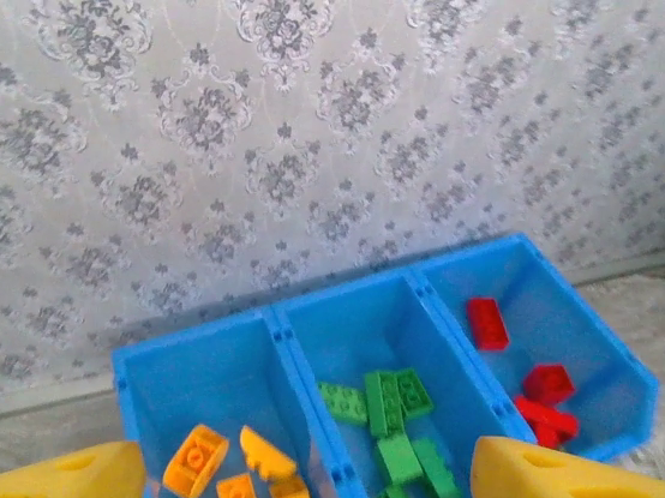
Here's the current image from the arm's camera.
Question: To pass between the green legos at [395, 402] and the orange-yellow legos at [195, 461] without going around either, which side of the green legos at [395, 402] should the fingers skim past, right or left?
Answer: left

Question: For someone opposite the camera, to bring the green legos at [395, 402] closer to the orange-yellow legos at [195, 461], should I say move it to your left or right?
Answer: right

